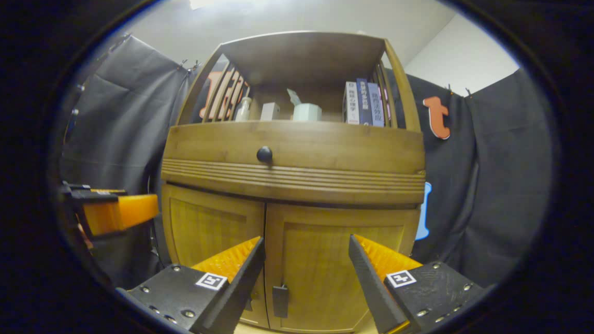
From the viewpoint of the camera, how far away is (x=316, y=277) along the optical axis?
0.285 m

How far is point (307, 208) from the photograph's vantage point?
30.0 centimetres

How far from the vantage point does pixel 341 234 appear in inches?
11.43

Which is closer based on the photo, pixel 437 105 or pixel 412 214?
pixel 412 214

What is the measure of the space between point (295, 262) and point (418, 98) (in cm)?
122.8

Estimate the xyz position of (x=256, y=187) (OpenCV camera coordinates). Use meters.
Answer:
(-0.072, 0.042, 0.288)

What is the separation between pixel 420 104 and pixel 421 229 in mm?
885

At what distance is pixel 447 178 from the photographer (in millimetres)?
680

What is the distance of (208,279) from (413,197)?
324 mm

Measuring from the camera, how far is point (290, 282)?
0.949 ft

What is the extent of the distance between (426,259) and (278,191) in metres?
1.071

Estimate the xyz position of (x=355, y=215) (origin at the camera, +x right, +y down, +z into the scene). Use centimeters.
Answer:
(10.9, 10.3, 28.6)

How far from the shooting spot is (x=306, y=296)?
10.99 inches

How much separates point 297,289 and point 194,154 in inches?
16.31

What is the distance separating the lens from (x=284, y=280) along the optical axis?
0.291 metres

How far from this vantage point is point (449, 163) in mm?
687

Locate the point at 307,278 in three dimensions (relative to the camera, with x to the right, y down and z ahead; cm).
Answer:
(2.0, 27.6, 28.7)

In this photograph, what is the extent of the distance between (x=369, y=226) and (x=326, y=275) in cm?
15.5

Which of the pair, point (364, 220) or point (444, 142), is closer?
point (364, 220)

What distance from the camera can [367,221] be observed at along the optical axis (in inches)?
11.08
